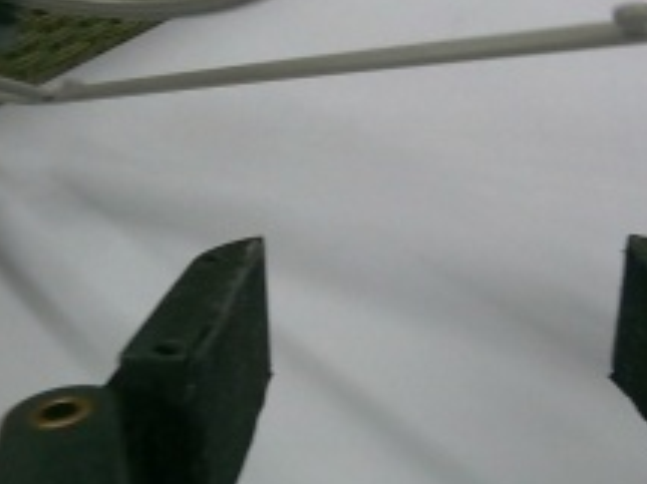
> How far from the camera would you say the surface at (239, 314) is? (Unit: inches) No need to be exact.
3 in
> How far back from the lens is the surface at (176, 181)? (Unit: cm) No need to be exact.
34 cm
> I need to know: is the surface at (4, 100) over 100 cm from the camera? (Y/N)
N
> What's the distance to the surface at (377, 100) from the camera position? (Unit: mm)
367 mm
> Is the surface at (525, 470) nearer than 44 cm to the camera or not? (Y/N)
Y
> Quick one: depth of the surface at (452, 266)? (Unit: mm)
276 mm
